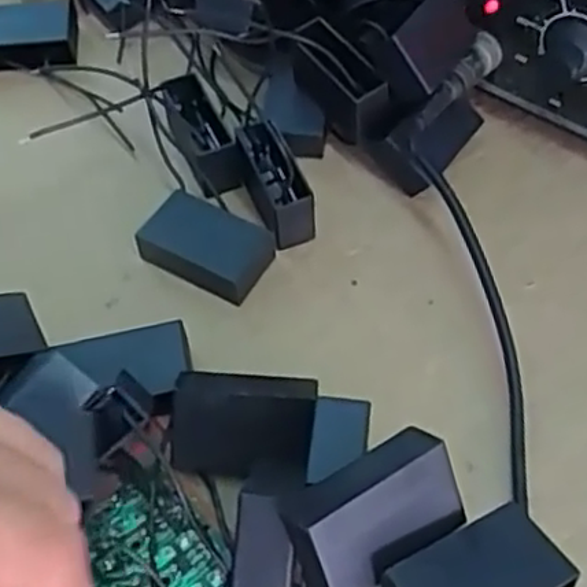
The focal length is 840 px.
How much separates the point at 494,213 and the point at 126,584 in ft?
0.682

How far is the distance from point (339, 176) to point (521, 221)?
84 millimetres

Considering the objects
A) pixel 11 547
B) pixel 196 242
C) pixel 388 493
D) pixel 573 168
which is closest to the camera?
pixel 11 547

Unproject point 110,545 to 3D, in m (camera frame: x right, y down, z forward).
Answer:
(-0.058, 0.081, 0.280)

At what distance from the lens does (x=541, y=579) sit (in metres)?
0.229

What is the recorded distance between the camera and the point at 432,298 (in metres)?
0.342

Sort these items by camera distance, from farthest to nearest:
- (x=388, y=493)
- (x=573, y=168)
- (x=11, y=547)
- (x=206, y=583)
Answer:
(x=573, y=168) → (x=206, y=583) → (x=388, y=493) → (x=11, y=547)

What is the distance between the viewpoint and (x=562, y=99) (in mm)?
366

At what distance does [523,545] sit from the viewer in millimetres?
239

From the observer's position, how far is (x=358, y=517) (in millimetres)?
230

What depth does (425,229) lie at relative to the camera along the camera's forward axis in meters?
0.361

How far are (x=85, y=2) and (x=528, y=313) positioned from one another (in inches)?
10.76

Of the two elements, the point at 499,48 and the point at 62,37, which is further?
the point at 62,37

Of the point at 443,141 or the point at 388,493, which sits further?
the point at 443,141

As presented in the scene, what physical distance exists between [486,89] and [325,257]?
0.114 m

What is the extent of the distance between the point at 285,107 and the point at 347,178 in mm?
43

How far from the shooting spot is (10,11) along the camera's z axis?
0.408 m

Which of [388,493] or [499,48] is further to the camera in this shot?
[499,48]

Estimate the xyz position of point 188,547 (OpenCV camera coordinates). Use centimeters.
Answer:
(-3.3, 8.2, 27.9)

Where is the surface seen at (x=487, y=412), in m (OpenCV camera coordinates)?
(0.073, 0.045, 0.314)

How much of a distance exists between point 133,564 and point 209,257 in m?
0.117

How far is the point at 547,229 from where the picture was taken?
359mm

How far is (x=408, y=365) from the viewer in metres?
0.327
